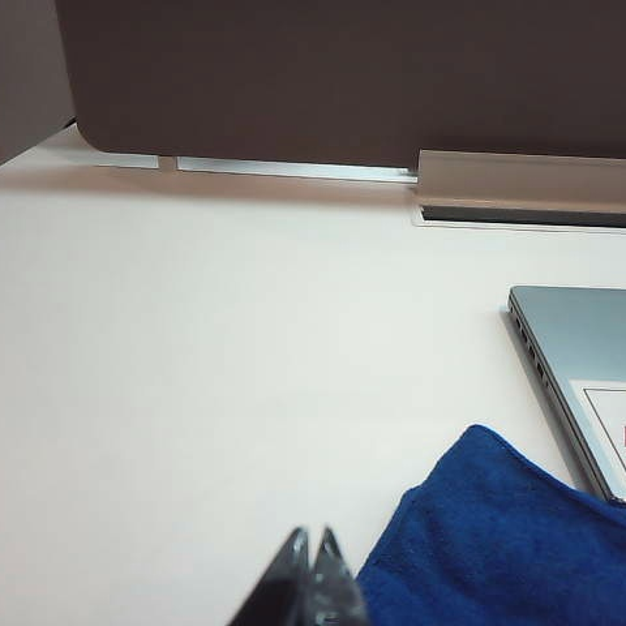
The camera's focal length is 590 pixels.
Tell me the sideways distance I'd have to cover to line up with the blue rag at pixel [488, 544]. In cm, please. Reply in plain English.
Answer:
Measured sideways from the fingers, the position of the blue rag at pixel [488, 544] is 6.0 cm right.
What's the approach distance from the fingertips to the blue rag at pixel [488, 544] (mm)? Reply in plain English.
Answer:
The axial distance from the jaws to the blue rag at pixel [488, 544] is 116 mm.
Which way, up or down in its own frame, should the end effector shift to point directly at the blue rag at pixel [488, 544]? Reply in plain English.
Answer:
In gripper coordinates, pointing straight at the blue rag at pixel [488, 544] requires the gripper to move down.
